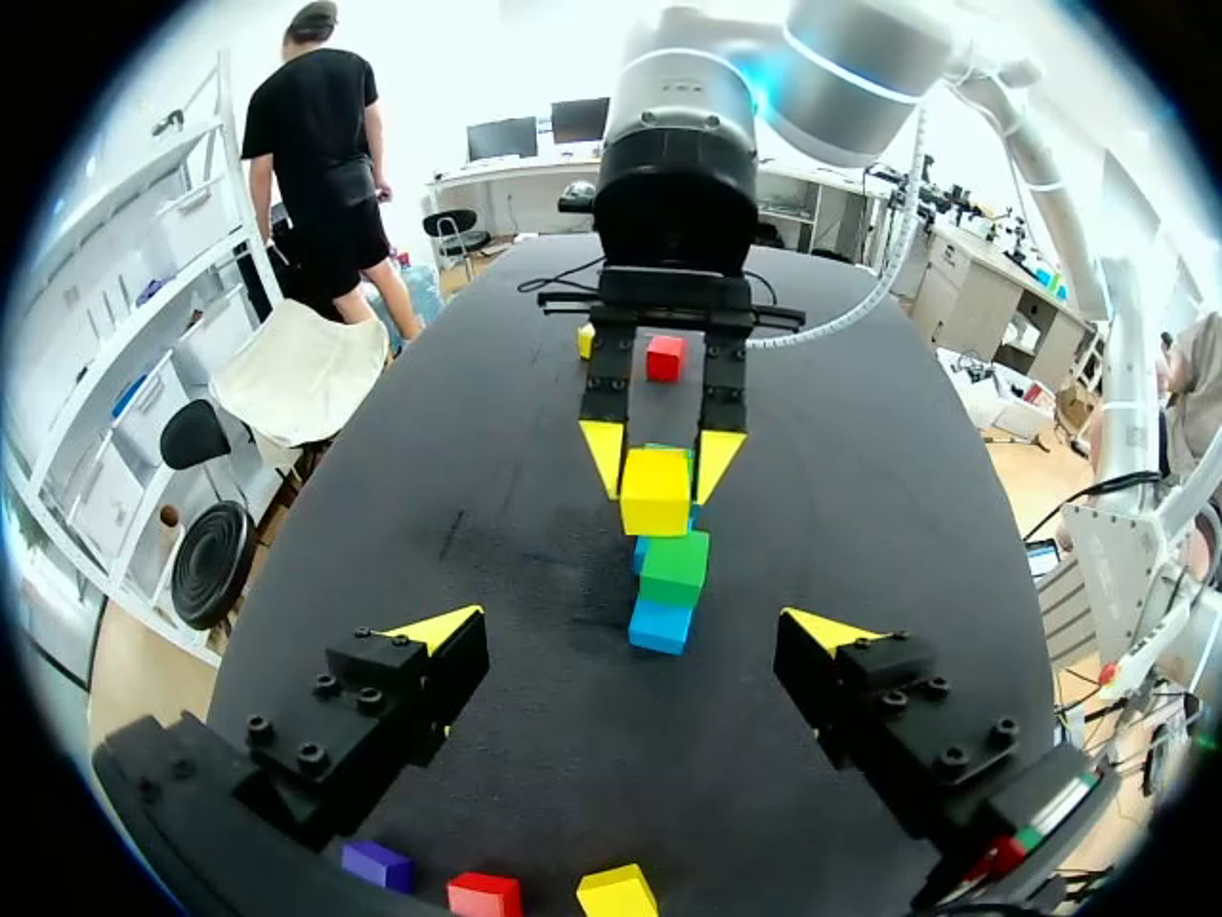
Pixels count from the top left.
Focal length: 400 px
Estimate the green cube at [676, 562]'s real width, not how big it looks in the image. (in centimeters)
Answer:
Probably around 3.0 cm.
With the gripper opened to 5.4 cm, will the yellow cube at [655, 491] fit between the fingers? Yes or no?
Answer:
yes
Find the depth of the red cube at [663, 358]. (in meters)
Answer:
Depth: 0.352 m.
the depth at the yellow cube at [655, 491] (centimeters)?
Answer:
Its depth is about 18.2 cm.
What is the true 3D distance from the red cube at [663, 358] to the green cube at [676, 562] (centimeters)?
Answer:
Around 21.7 cm, point to point.
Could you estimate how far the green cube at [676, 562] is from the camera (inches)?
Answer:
About 7.5 in.
